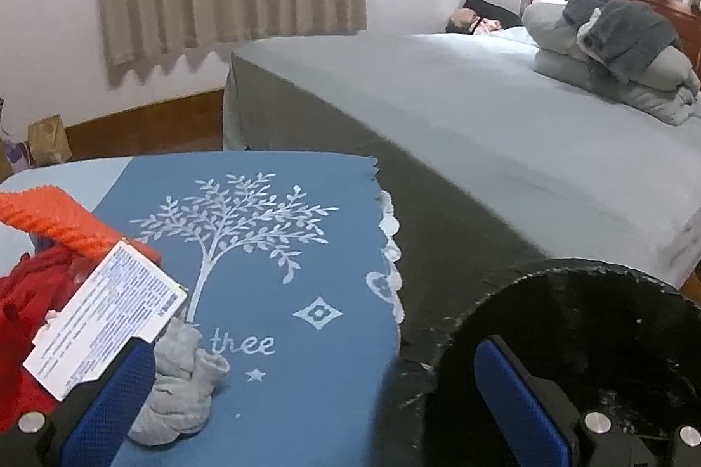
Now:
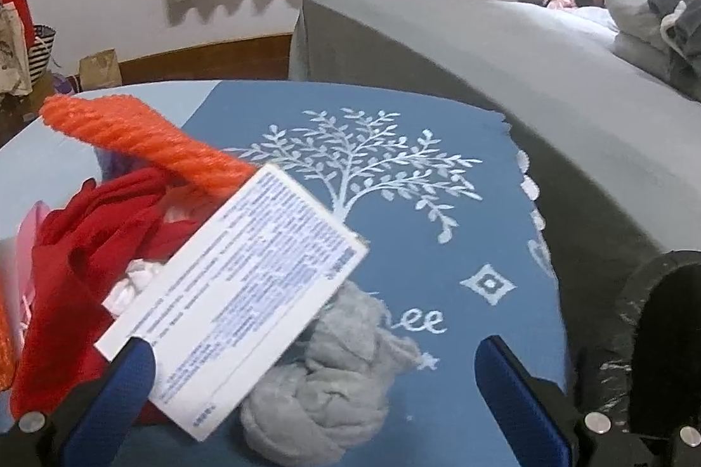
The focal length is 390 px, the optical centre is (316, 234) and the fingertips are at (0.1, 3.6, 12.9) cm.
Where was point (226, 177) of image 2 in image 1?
[102, 251]
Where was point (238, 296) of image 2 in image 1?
[103, 330]
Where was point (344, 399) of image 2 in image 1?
[169, 394]
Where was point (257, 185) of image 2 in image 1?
[113, 257]
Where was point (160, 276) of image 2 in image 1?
[58, 319]
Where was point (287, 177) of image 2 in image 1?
[134, 248]
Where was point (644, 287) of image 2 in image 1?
[473, 301]
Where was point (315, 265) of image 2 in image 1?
[150, 307]
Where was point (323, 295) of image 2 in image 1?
[157, 327]
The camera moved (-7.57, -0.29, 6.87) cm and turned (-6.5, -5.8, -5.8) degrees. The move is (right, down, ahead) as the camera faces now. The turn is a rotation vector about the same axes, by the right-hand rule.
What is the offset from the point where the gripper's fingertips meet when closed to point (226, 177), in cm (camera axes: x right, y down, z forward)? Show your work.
In image 1: (102, 251)
Lens distortion: too large to triangulate
Depth by eye ≈ 17.3 cm
Right of the camera = (x - centre x) × depth / focal length = (226 - 316) × 17.3 / 390 = -4.0 cm
Down from the camera = (y - centre y) × depth / focal length = (177 - 234) × 17.3 / 390 = -2.5 cm
Offset = (right, down, depth) - fingertips = (-4.0, -2.5, 17.3) - (0.1, 3.6, 12.9) = (-4.1, -6.1, 4.4) cm
Is that point where the fingertips would close? no
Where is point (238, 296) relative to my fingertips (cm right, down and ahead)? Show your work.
In image 1: (103, 330)
Lens distortion: too large to triangulate
Depth by eye ≈ 14.0 cm
Right of the camera = (x - centre x) × depth / focal length = (238 - 316) × 14.0 / 390 = -2.8 cm
Down from the camera = (y - centre y) × depth / focal length = (296 - 234) × 14.0 / 390 = 2.2 cm
Offset = (right, down, depth) - fingertips = (-2.8, 2.2, 14.0) - (0.1, 3.6, 12.9) = (-2.9, -1.4, 1.1) cm
Is that point where the fingertips would close? maybe
